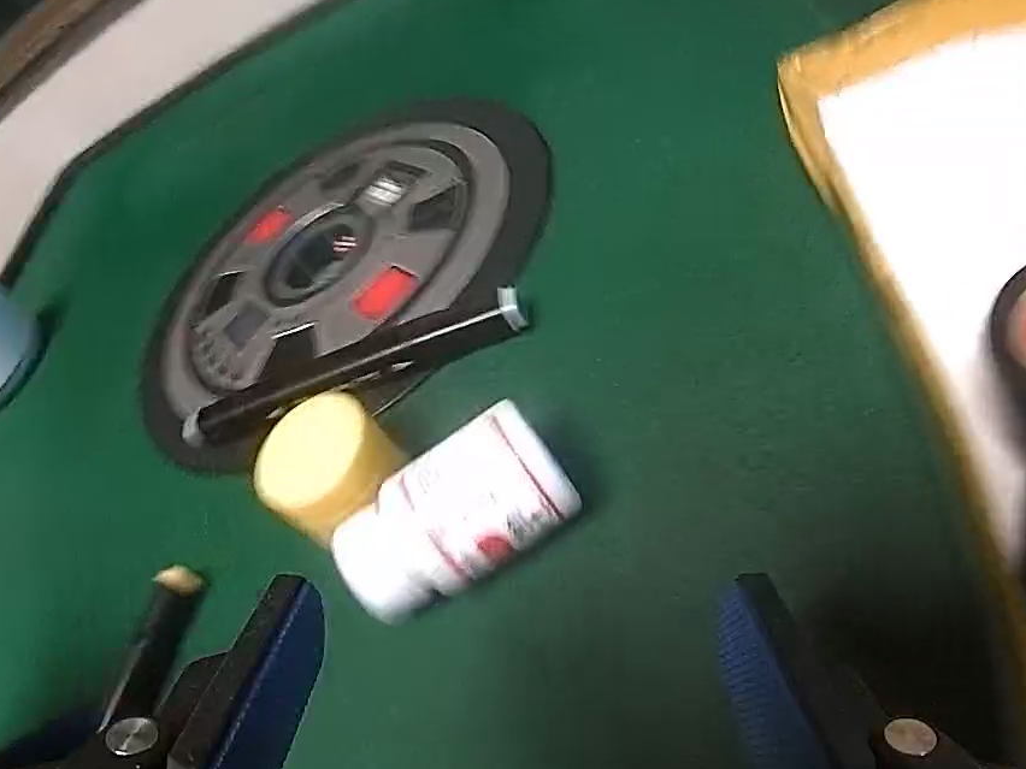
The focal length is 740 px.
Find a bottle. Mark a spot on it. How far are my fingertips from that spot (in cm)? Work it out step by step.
Where the fingertips would meet: at (516, 606), depth ≈ 12.9 cm
Bottle: at (477, 498), depth ≈ 17.7 cm
Forward = object depth - fingertip depth = 17.7 - 12.9 = 4.8 cm
Right of the fingertips ≈ -0.9 cm
Down from the fingertips ≈ -1.3 cm
Distance = √(forward² + right² + down²) = √(4.8² + (-0.9)² + (-1.3)²) = 5.1 cm
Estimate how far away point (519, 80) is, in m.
0.361
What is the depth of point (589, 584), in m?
0.188
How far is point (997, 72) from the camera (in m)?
0.196
